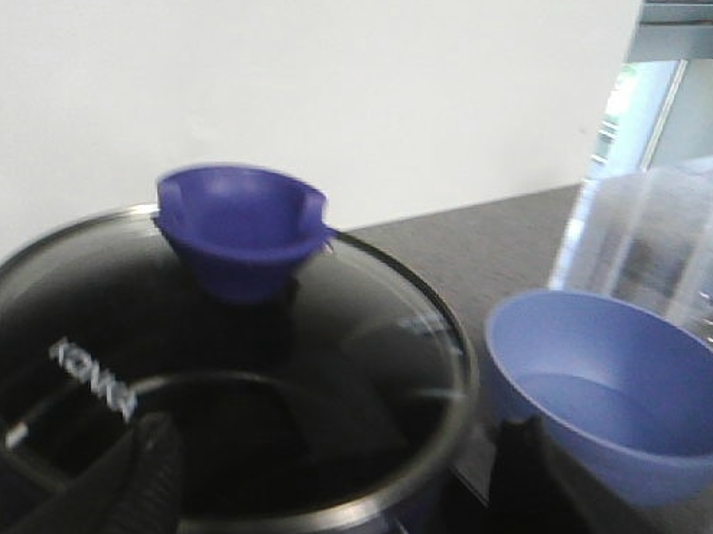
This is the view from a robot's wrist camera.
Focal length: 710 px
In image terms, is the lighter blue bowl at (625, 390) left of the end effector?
Nope
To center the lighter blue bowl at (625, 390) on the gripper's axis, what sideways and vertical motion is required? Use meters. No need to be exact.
Right by 0.19 m, down by 0.17 m
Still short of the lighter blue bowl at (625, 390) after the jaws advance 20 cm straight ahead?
Yep
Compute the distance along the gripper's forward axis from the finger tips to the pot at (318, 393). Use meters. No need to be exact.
Approximately 0.09 m
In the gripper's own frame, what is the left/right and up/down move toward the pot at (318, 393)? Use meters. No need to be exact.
Left by 0.01 m, down by 0.04 m
